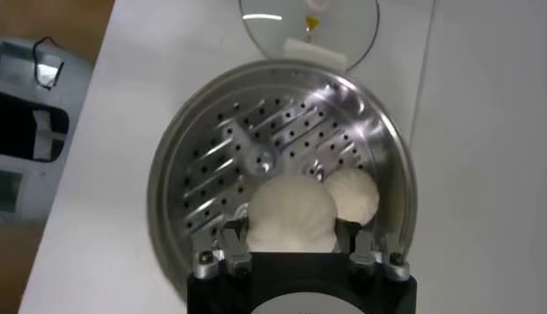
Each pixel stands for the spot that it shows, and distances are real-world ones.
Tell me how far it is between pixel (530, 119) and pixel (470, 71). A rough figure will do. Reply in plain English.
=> I get 191 millimetres.
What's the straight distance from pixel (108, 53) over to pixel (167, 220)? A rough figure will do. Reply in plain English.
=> roughly 333 millimetres
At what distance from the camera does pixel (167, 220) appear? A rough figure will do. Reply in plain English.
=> Approximately 319 millimetres.
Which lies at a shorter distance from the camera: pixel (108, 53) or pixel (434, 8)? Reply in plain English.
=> Pixel (108, 53) is closest.
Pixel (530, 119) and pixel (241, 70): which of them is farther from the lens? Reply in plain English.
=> Pixel (530, 119) is the more distant one.
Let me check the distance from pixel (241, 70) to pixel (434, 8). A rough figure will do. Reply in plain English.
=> About 550 millimetres apart.
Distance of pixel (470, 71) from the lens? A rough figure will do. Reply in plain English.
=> I'd estimate 624 millimetres.
